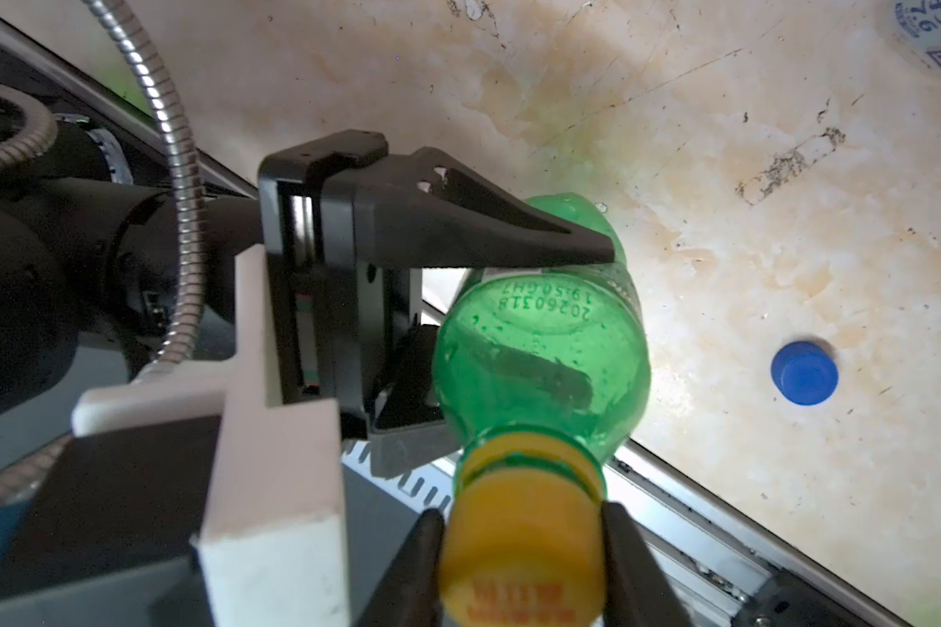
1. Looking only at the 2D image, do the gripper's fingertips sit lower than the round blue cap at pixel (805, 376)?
Yes.
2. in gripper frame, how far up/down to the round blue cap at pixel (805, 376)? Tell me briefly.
It's 3.3 in down in the gripper's frame.
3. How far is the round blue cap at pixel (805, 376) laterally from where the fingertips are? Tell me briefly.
Best guess: 6.2 in to the right.
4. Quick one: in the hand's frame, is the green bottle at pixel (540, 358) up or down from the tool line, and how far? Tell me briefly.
A correction of 0.7 in up.
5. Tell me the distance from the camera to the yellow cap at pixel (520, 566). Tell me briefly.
3.1 in, roughly.
